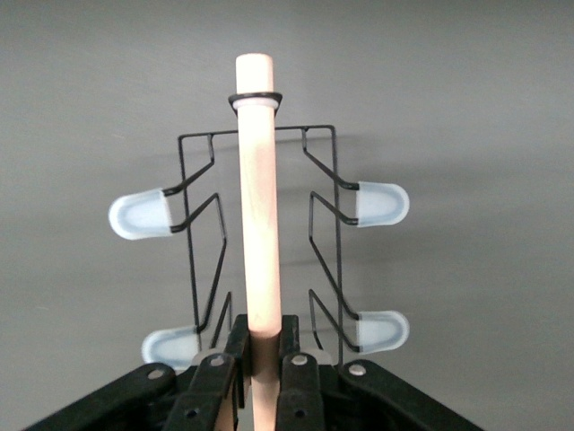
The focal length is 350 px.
(1) Camera distance of pixel (487, 38)? Tell me briefly.
Solution: Looks like 13.8 in.
(2) closer to camera: pixel (449, 375) or the rod seen at (258, 197)? Answer in a sentence.
Solution: The rod seen at (258, 197) sits closer.
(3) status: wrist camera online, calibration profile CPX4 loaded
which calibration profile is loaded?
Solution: CPX4
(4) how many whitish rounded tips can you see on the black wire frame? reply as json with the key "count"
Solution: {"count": 4}
(5) What's the distance between pixel (449, 375) and the rod seen at (258, 197)? Tell me briefly.
Solution: About 17.9 in.
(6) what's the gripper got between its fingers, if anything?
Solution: it's holding a pale wooden rod.
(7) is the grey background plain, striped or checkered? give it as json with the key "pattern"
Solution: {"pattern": "plain"}
(8) Compare the depth of pixel (335, 282) and pixel (290, 23); which is closer to the camera? Tell me briefly.
Solution: Pixel (290, 23), I think.
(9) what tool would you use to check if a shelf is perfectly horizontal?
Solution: a spirit level
